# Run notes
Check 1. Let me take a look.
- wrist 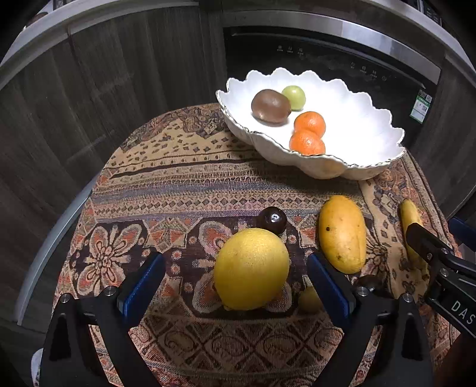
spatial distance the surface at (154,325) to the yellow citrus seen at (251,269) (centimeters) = 10.5
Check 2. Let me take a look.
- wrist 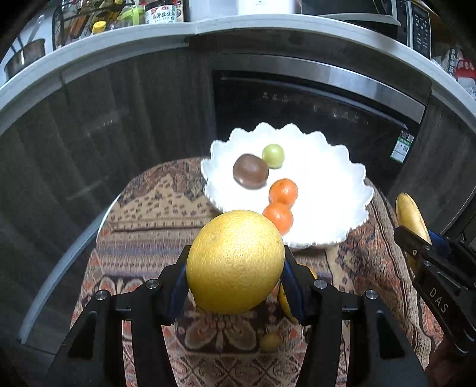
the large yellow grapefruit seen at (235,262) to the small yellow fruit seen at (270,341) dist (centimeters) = 15.0
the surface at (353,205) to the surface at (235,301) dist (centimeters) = 25.8
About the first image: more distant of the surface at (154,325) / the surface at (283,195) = surface at (283,195)
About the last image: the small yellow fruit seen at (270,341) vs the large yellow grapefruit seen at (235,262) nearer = large yellow grapefruit
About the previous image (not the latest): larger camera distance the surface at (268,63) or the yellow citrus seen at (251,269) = surface at (268,63)
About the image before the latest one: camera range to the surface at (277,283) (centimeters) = 11.1
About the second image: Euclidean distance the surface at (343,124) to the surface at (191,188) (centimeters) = 39.4
